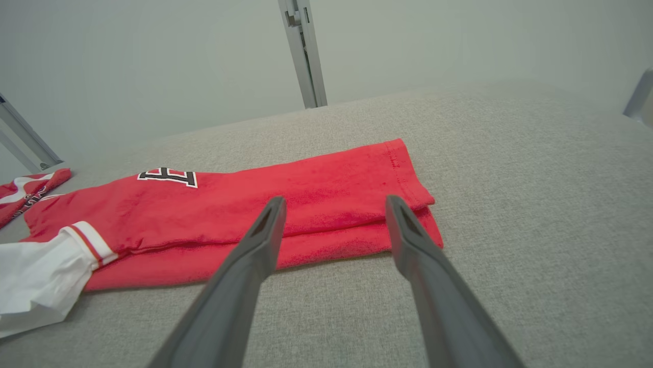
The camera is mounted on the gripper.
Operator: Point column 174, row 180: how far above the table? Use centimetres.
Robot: 2.9 centimetres
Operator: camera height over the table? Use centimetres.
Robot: 17.9 centimetres
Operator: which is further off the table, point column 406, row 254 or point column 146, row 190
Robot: Point column 406, row 254
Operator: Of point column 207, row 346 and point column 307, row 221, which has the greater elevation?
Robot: Point column 207, row 346
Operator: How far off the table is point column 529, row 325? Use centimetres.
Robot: 0.0 centimetres
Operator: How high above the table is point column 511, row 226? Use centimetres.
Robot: 0.0 centimetres
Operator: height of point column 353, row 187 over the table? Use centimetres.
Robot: 2.2 centimetres
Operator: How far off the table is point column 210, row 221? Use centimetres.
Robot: 1.9 centimetres
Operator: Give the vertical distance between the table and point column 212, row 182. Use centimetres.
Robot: 1.6 centimetres
